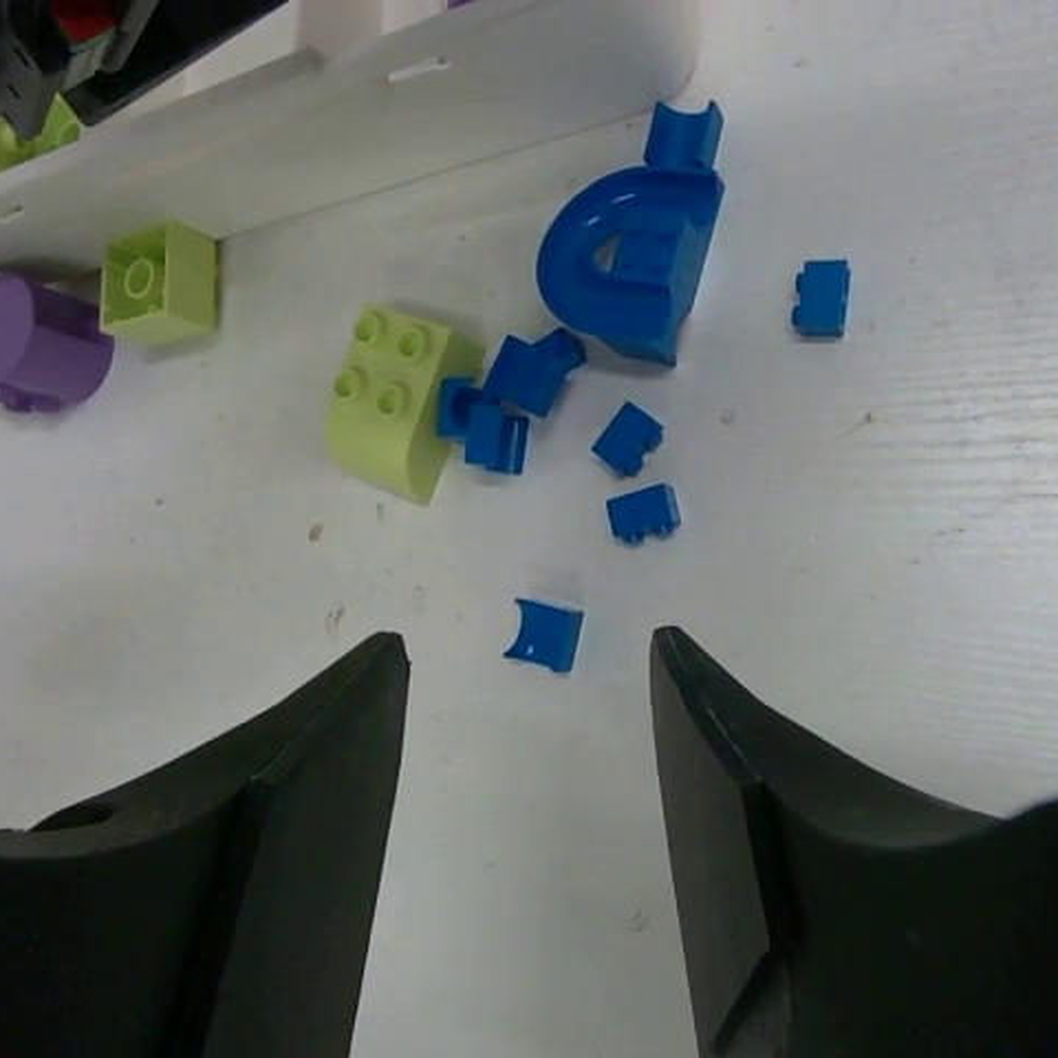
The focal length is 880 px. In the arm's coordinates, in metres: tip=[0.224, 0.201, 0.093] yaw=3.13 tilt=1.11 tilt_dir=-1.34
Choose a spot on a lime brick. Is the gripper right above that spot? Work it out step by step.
Lime brick: pixel (384, 441)
Spot straight below the gripper: (671, 659)
Error right in the image ~ -0.071 m
Error up in the image ~ 0.059 m
Image right, in the arm's axes = (cos(yaw), sin(yaw)) = (cos(3.13), sin(3.13)) = (-1.000, 0.012)
Image up, in the arm's axes = (-sin(yaw), cos(yaw)) = (-0.012, -1.000)
Move = error right * image right + error up * image up = -0.071 * (-1.000, 0.012) + 0.059 * (-0.012, -1.000) = (0.070, -0.060) m
Target = tip + move = (0.224, 0.201) + (0.070, -0.060) = (0.294, 0.141) m
Length of the move = sqrt(0.070**2 + (-0.060)**2) = 0.092 m
Lined up (within 0.02 m)? 0.092 >= 0.02, so no
